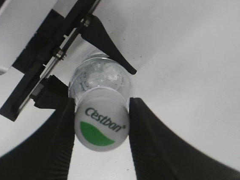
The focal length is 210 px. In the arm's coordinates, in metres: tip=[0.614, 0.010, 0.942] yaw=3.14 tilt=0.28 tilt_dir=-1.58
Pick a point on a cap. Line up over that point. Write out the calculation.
Cap: pixel (102, 122)
Where the gripper would land: (102, 113)
Error right in the picture ≈ -0.001 m
Error up in the picture ≈ -0.001 m
Picture right, in the arm's axes = (cos(yaw), sin(yaw)) = (cos(3.14), sin(3.14)) = (-1.000, 0.002)
Picture up, in the arm's axes = (-sin(yaw), cos(yaw)) = (-0.002, -1.000)
Move = error right · picture right + error up · picture up = -0.001 · (-1.000, 0.002) + (-0.001) · (-0.002, -1.000) = (0.001, 0.001) m
New position = tip + move = (0.614, 0.010) + (0.001, 0.001) = (0.615, 0.011) m
Distance to move = √(0.001² + 0.001²) = 0.001 m
Lined up before moving (within 0.02 m)? 0.001 < 0.02, so yes
